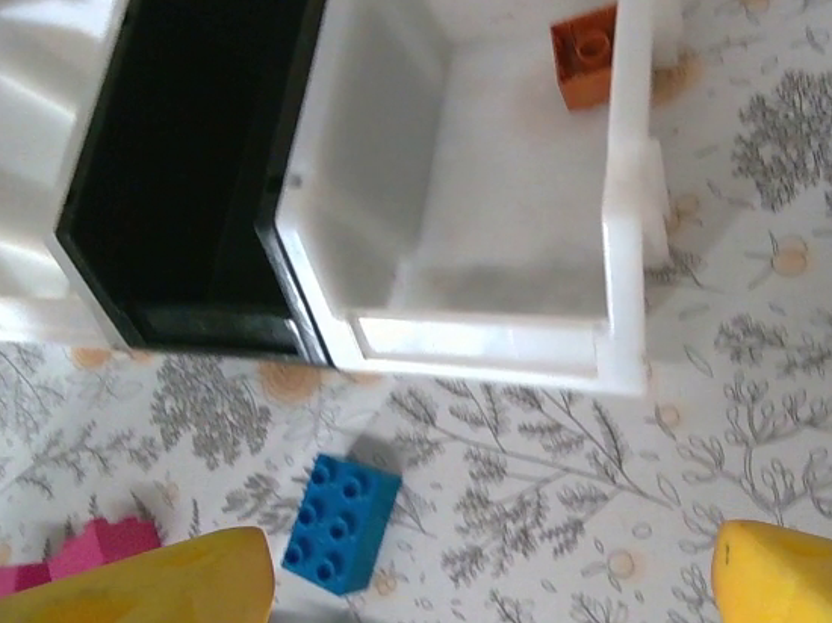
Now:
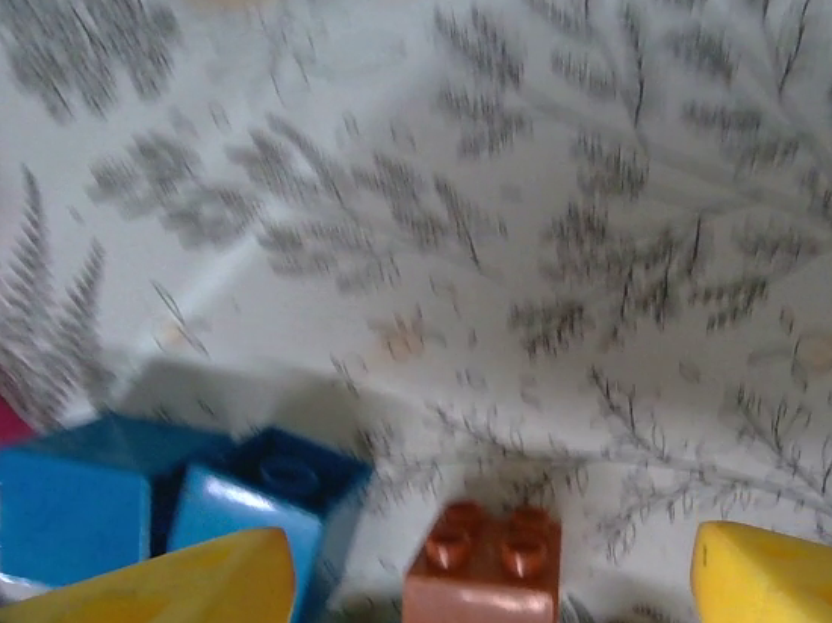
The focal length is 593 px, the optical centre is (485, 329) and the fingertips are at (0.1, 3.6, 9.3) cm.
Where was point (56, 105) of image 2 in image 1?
[211, 461]
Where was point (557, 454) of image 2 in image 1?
out of view
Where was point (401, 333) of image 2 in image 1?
[383, 577]
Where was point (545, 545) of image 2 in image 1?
out of view
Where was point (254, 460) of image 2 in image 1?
out of view
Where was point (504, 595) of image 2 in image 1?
out of view
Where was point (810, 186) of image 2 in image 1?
[595, 460]
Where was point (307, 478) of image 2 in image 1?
out of view
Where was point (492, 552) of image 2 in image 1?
out of view
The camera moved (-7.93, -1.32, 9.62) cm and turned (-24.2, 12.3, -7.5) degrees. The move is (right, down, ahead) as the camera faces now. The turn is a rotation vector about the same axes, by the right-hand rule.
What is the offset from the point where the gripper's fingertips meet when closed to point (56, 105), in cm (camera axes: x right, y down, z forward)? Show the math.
Same point in image 1: (211, 461)
Lens distortion: too large to triangulate
Depth by eye ≈ 15.3 cm
Right of the camera ≈ -11.2 cm
Down from the camera ≈ -5.9 cm
From the fingertips = (right, down, depth) - fingertips = (-11.2, -5.9, 15.3) - (0.1, 3.6, 9.3) = (-11.3, -9.5, 6.0) cm
Between the fingers? no
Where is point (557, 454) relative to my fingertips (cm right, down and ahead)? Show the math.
Same point in image 1: out of view, so can't triangulate
Depth by eye ≈ 14.4 cm
Right of the camera = (x - centre x) · depth / focal length = (557 - 485) · 14.4 / 593 = 1.7 cm
Down from the camera = (y - centre y) · depth / focal length = (454 - 329) · 14.4 / 593 = 3.0 cm
From the fingertips = (right, down, depth) - fingertips = (1.7, 3.0, 14.4) - (0.1, 3.6, 9.3) = (1.6, -0.6, 5.1) cm
Between the fingers? no
